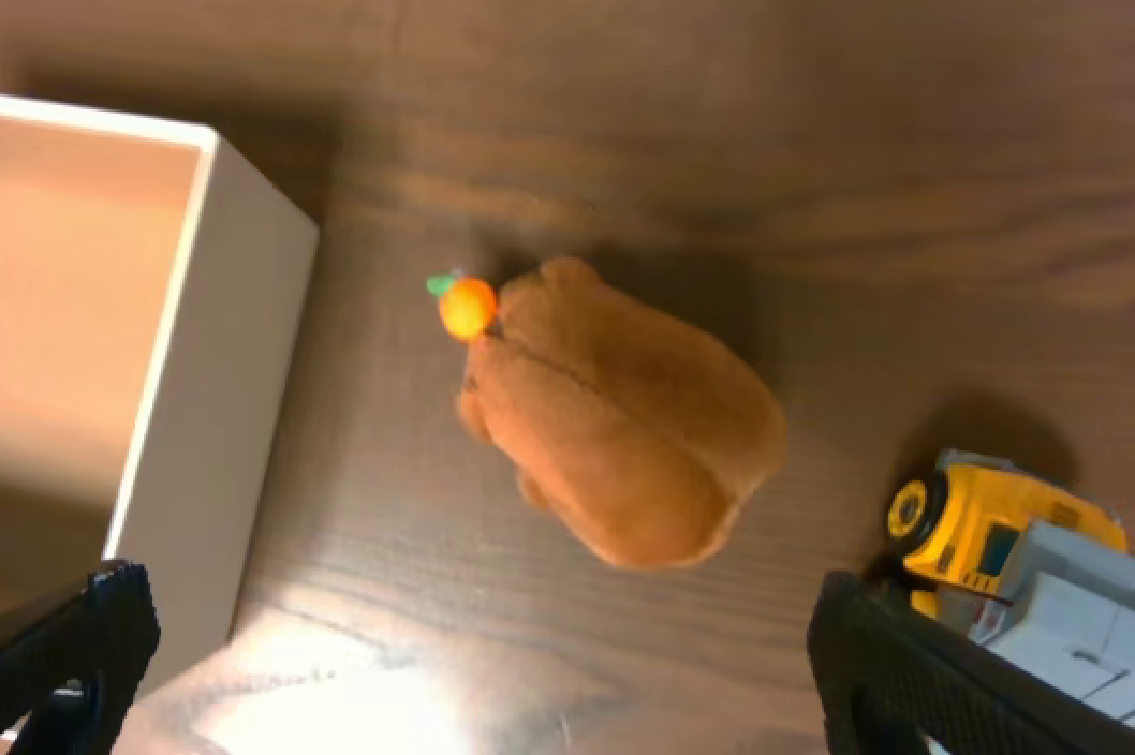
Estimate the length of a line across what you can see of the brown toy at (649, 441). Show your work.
Actual size ≈ 9.4 cm
Edge pixels: (500, 332), (738, 507)
Size in the image = √((738 − 500)² + (507 − 332)²) = 295 px
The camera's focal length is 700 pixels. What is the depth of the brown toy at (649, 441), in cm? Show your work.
Distance = focal length × actual size / size in the image = 700 × 9.4 / 295 = 22.3 cm
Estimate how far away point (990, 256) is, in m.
0.277
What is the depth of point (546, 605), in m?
0.280
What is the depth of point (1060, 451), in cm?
26.5
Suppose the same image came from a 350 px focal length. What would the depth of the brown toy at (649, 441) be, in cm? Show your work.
Distance = focal length × actual size / size in the image = 350 × 9.4 / 295 = 11.2 cm
